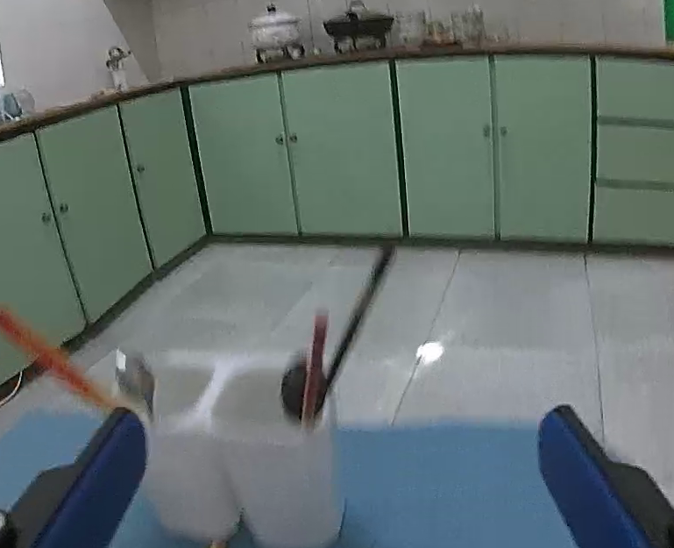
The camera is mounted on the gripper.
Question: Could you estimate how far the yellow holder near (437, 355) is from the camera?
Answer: Not found

Question: Locate the white two-compartment utensil holder with one point.
Answer: (245, 451)

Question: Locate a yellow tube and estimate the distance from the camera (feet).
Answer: Not in view

